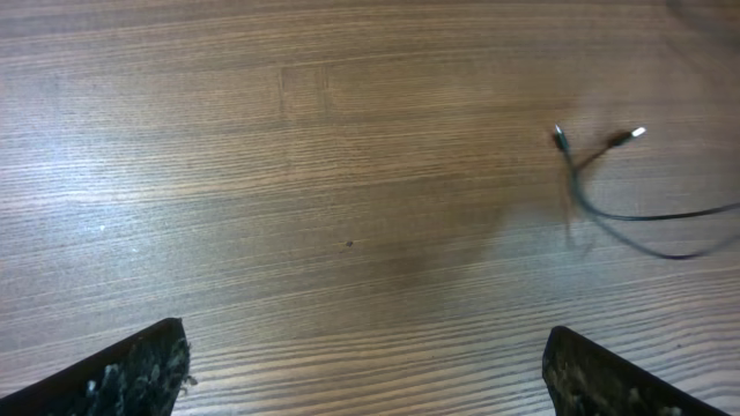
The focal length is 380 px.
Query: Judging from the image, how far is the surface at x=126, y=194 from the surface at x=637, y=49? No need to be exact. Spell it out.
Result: four hundred eighty-three millimetres
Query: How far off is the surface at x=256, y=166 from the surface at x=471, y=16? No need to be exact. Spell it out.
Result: two hundred thirty-four millimetres
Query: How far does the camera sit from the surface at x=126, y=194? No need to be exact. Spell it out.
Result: two hundred eighty-four millimetres
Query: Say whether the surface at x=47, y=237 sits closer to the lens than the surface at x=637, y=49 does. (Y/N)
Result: Y
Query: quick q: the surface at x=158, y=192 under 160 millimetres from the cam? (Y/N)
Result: N
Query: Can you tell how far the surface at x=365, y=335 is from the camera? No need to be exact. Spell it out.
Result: three hundred twelve millimetres
